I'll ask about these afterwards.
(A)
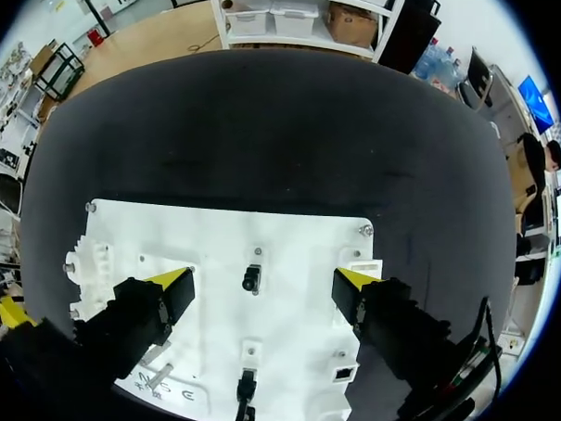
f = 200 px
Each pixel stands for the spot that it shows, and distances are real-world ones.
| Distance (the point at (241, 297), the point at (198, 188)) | 10 cm |
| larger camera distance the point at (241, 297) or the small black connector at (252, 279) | The point at (241, 297) |
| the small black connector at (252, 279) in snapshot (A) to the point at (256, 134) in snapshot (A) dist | 12 cm |
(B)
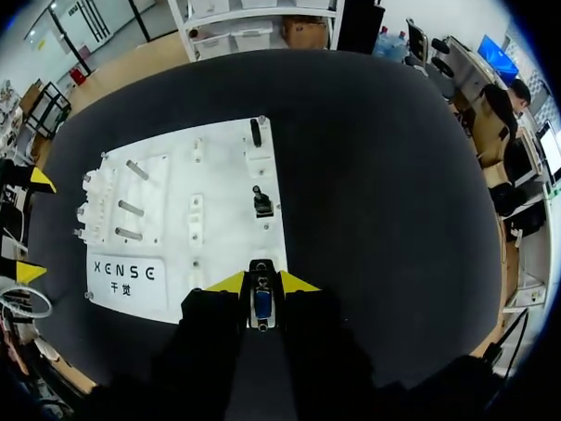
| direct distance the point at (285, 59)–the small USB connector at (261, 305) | 40 cm |
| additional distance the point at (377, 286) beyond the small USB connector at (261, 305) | 9 cm |
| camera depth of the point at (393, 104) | 27 cm |
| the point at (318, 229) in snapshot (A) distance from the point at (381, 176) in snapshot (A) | 8 cm |
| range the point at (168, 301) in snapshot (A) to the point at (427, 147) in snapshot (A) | 27 cm |
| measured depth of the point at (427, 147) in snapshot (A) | 17 cm |
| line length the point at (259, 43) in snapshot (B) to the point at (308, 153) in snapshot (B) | 138 cm |
